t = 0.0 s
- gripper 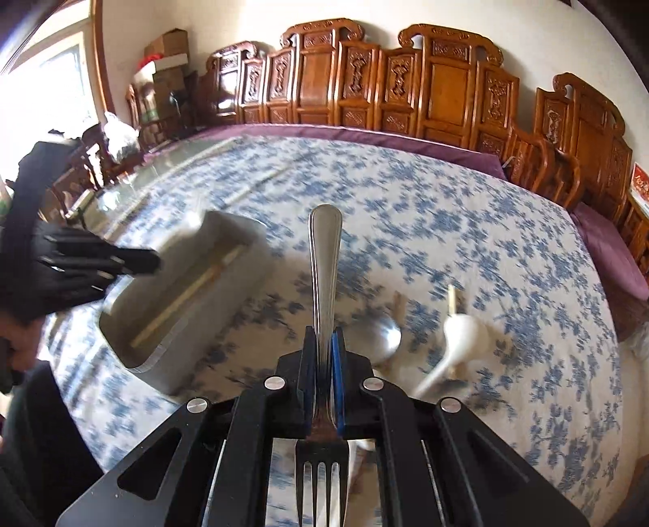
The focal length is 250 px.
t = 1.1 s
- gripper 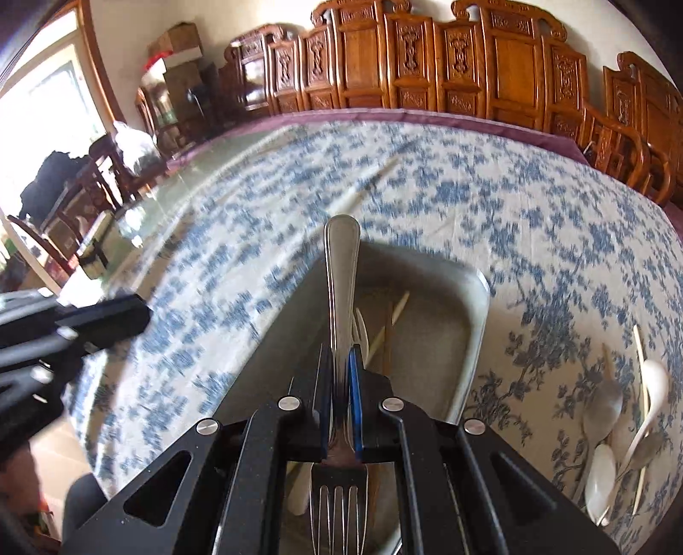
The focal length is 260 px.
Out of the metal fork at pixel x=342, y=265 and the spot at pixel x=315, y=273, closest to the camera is the metal fork at pixel x=342, y=265.
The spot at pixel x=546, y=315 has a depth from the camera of 17.8 centimetres.
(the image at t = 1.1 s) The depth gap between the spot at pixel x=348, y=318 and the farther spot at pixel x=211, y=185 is 33.3 centimetres.
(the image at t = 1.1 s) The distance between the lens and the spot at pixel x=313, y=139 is 51.2 centimetres.
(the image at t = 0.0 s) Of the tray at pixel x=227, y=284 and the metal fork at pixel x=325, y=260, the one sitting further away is the tray.
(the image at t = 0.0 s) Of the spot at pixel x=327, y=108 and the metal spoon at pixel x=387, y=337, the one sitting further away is the spot at pixel x=327, y=108.
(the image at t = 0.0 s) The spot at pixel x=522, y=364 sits 18.5 centimetres from the camera.
